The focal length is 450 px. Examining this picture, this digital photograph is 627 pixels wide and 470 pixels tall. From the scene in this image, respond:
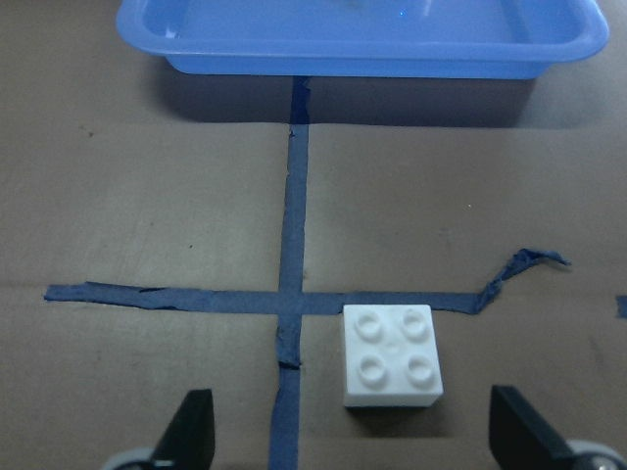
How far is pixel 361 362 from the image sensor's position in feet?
0.50

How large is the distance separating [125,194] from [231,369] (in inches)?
4.08

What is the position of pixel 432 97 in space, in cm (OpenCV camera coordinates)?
(6.4, -7.6, 25.5)

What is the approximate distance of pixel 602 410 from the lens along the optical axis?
16.4cm

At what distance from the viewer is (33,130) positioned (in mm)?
243

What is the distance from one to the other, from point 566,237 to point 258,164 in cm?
15.0

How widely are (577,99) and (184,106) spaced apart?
0.22 metres

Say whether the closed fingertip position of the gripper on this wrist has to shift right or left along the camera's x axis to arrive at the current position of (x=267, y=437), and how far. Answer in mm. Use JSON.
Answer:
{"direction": "left", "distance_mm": 29}

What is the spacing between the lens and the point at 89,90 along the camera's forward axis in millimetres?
260

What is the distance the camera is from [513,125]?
0.798 ft

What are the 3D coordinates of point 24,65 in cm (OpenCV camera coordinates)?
(-17.9, -10.2, 27.4)

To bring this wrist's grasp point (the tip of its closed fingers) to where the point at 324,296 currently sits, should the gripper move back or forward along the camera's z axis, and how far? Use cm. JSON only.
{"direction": "forward", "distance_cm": 3.0}

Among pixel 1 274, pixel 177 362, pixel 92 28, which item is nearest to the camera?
pixel 177 362

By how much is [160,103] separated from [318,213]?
0.12 m

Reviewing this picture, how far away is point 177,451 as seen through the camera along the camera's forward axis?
0.11m

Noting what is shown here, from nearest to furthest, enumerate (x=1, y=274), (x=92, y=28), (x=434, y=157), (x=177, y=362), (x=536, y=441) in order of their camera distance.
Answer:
1. (x=536, y=441)
2. (x=177, y=362)
3. (x=1, y=274)
4. (x=434, y=157)
5. (x=92, y=28)

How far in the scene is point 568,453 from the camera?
11.1 cm

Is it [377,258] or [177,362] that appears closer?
[177,362]

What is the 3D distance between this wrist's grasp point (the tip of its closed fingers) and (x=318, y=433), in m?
0.02

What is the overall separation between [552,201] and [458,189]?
0.146 feet

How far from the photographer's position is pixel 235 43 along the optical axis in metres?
0.23

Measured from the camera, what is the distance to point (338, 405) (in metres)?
0.17

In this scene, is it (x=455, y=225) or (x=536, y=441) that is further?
(x=455, y=225)

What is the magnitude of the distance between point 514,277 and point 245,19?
0.755 feet

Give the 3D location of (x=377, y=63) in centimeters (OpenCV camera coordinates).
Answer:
(3.1, -9.0, 24.2)

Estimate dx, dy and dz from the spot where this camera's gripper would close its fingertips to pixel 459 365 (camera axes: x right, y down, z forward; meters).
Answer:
(0.043, -0.009, 0.014)

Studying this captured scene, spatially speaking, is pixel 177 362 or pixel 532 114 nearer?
pixel 177 362
